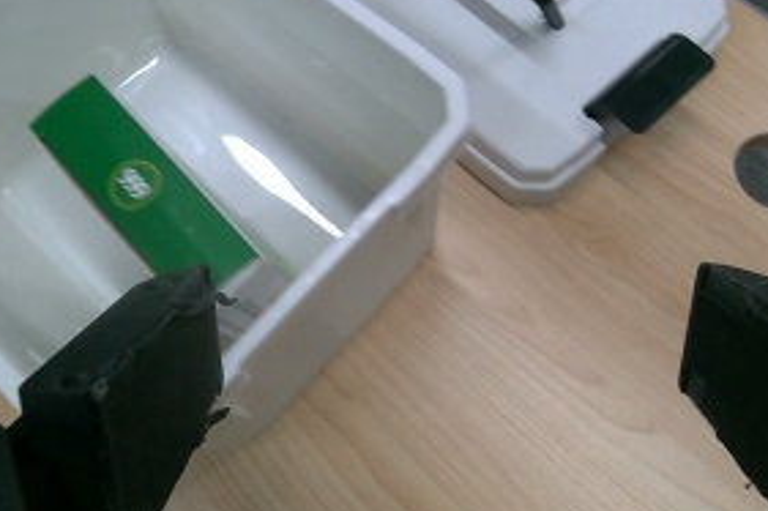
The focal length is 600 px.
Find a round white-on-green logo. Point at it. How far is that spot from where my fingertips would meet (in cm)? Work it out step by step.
Where the fingertips would meet: at (450, 299), depth ~ 11.2 cm
Round white-on-green logo: at (138, 176), depth ~ 18.7 cm
Forward = object depth - fingertip depth = 18.7 - 11.2 = 7.5 cm
Right of the fingertips ~ -9.3 cm
Down from the fingertips ~ -3.4 cm
Straight-line distance = sqrt(forward**2 + right**2 + down**2) = sqrt(7.5**2 + (-9.3)**2 + (-3.4)**2) = 12.4 cm
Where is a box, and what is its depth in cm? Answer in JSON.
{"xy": [250, 64], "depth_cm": 32.5}
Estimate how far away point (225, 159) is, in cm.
34.4
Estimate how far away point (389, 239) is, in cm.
25.0
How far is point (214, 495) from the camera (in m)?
0.290
